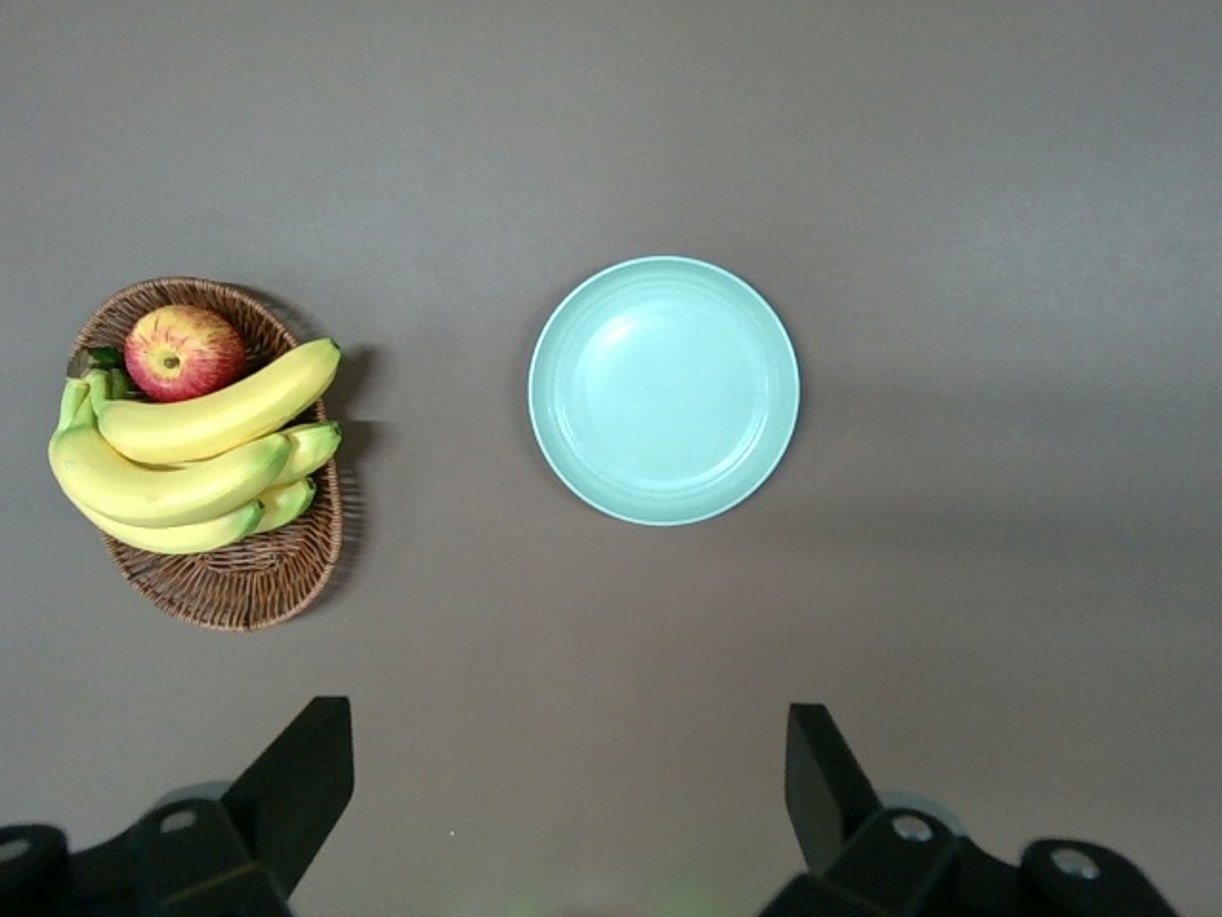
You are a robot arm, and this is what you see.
Measured across, the pale mint plate comes to 7.9in.
The direct distance between the brown wicker basket seen at (228, 585) and the pale mint plate seen at (665, 386) works out to 15.7in.
The range from the camera to the pale mint plate is 22.2in.
In camera coordinates, the brown wicker basket has a depth of 24.1in.
